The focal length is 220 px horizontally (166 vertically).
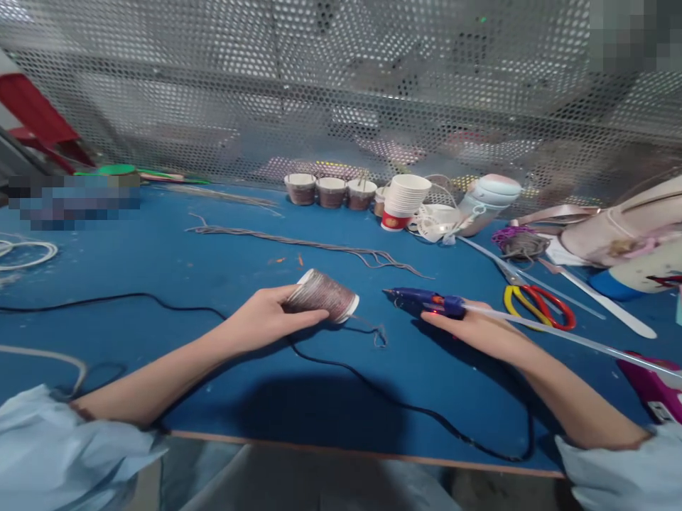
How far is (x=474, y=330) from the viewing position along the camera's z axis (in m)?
0.247

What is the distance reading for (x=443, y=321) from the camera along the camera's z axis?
268 mm

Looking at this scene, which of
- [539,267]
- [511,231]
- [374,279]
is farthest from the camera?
[511,231]

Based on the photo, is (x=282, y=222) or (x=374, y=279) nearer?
(x=374, y=279)

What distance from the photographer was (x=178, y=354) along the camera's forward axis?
7.88 inches

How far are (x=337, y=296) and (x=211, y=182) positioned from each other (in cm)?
56.4

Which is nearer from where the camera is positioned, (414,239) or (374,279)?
(374,279)

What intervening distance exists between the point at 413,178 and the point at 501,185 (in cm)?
16.1

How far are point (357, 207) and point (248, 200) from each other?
0.261 meters

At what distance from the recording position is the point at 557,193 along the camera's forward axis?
62.0 centimetres

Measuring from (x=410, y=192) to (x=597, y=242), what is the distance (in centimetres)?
41.7

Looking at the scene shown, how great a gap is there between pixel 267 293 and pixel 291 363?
127 mm

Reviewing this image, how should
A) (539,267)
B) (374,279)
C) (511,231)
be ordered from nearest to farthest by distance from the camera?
(374,279), (539,267), (511,231)

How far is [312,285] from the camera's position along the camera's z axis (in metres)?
0.246

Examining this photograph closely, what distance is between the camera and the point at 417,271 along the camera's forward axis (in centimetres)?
39.9

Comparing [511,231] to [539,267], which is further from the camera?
[511,231]

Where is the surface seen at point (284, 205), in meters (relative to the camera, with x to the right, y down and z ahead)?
(-0.137, -0.160, 0.546)

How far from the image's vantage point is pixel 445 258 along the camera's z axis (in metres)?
0.434

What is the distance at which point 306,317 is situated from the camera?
227mm

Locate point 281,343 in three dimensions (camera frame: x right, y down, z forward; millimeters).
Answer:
(-76, 150, 285)

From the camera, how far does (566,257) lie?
467 mm

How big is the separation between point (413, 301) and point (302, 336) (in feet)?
0.534

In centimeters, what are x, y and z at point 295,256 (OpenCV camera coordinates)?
(-8.4, 0.4, 41.2)
